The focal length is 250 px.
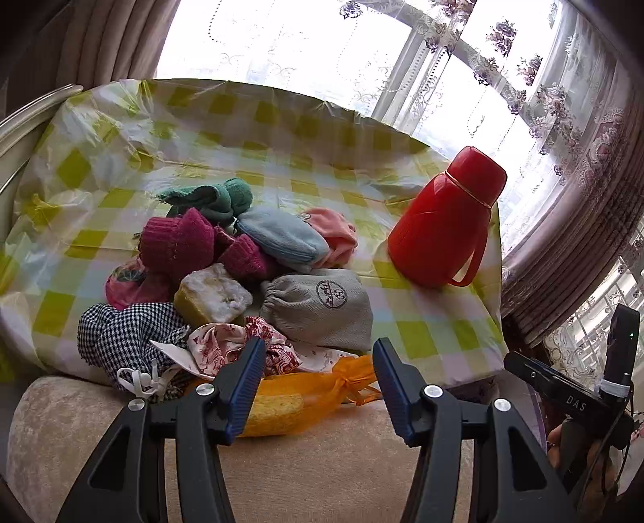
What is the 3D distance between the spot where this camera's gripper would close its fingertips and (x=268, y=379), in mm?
59

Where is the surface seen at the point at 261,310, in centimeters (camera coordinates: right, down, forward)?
(-5.4, 3.2, 23.4)

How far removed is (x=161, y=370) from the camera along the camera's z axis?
5.49 inches

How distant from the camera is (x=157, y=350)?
14.4cm

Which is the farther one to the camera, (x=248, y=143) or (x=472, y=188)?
(x=248, y=143)

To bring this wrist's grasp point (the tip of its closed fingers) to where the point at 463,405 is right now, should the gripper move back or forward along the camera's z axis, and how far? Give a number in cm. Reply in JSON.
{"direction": "back", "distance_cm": 6.3}

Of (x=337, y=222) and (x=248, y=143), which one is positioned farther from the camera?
(x=248, y=143)

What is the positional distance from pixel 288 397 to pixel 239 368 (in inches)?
2.94

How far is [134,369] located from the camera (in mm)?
127

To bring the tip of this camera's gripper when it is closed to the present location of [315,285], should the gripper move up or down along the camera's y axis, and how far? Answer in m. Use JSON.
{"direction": "up", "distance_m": 0.027}

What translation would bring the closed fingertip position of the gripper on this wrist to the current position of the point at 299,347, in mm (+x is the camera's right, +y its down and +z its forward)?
(-18, 34, 107)

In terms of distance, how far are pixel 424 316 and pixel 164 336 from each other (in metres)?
0.327

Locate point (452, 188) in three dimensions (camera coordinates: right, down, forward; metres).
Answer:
(0.192, -0.128, 0.301)

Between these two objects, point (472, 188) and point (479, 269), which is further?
point (479, 269)

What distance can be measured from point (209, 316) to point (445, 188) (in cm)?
34.0

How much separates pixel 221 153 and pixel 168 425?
0.535 meters

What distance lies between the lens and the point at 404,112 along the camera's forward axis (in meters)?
0.621

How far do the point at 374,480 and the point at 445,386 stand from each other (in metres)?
0.196

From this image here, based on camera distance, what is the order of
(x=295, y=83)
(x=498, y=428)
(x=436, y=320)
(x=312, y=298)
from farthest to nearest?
(x=295, y=83)
(x=436, y=320)
(x=312, y=298)
(x=498, y=428)

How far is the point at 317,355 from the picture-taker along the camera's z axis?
0.240m

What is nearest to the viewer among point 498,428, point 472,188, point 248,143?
point 498,428

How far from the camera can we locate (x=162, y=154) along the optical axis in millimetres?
386

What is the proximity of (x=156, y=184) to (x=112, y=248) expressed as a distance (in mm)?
167

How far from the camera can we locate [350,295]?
259 millimetres

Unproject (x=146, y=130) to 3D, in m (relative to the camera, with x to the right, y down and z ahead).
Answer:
(-0.362, -0.310, 0.363)

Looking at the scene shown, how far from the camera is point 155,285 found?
0.213 m

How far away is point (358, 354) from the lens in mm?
258
